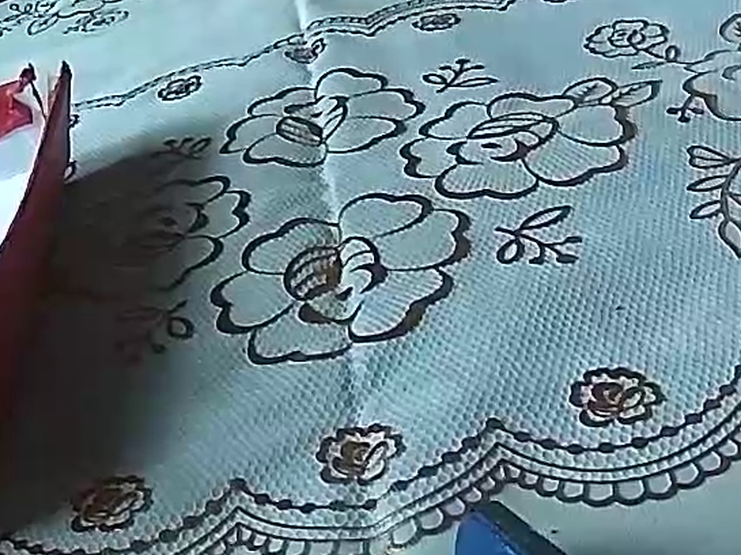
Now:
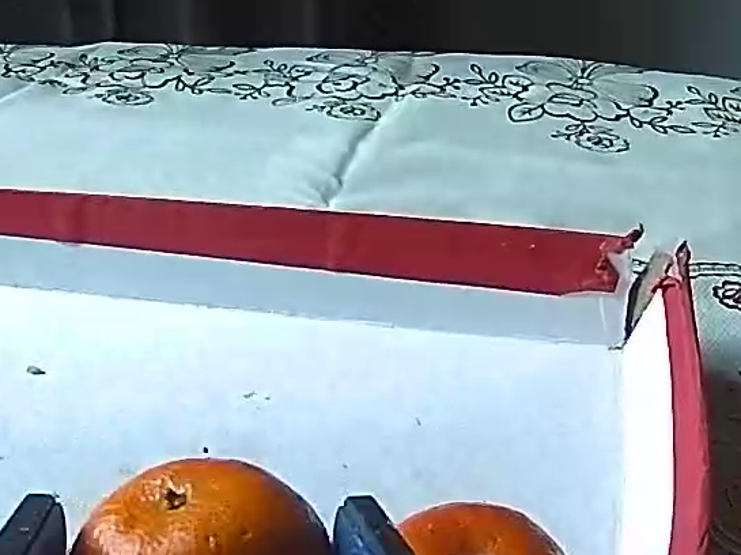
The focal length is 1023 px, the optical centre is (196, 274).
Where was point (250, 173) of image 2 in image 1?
out of view
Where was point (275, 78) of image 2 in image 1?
out of view
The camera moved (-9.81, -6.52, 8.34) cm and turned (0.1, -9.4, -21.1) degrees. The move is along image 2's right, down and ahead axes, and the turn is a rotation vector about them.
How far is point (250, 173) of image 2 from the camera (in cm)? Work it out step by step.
Match in image 1: out of view, so can't triangulate
Depth ≈ 42.4 cm
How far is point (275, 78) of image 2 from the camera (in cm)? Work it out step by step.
Match in image 1: out of view, so can't triangulate
Depth ≈ 54.1 cm
